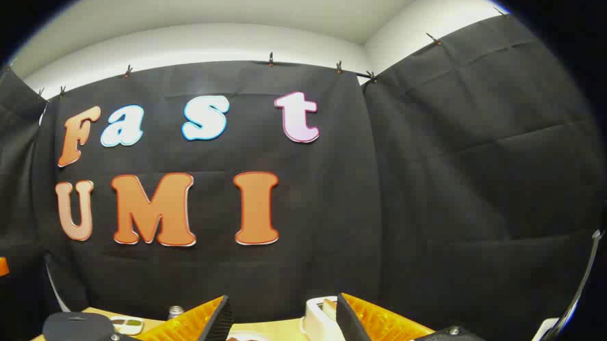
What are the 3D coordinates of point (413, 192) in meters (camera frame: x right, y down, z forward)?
(0.453, 0.085, 0.812)

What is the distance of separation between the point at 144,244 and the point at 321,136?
916mm

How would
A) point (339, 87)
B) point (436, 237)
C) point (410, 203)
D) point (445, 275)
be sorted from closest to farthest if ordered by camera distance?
point (445, 275)
point (436, 237)
point (410, 203)
point (339, 87)

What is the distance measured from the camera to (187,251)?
0.678 meters

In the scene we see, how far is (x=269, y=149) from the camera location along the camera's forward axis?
878 millimetres

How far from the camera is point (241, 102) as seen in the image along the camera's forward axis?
89.5 centimetres

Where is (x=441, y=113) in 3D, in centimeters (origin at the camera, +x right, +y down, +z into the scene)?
(54.5, -27.4, 71.0)

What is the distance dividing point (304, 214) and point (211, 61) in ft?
3.127

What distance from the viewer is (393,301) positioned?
73.2 cm

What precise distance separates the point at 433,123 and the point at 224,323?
934mm

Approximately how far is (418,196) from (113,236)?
124.7cm

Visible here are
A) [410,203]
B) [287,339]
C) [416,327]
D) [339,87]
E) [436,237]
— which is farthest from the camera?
[339,87]

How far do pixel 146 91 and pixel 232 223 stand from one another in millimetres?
809

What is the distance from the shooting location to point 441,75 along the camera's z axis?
695 mm

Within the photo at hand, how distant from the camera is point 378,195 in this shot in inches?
38.48

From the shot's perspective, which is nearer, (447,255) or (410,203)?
(447,255)

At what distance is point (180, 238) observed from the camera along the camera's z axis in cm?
68.3

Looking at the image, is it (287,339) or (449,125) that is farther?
(449,125)

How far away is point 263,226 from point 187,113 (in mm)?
618

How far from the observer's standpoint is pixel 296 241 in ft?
2.673

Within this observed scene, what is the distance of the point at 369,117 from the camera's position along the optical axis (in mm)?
1130

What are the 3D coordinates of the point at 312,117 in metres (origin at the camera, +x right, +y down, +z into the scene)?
(0.045, -0.278, 0.989)

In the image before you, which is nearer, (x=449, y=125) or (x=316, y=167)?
(x=449, y=125)
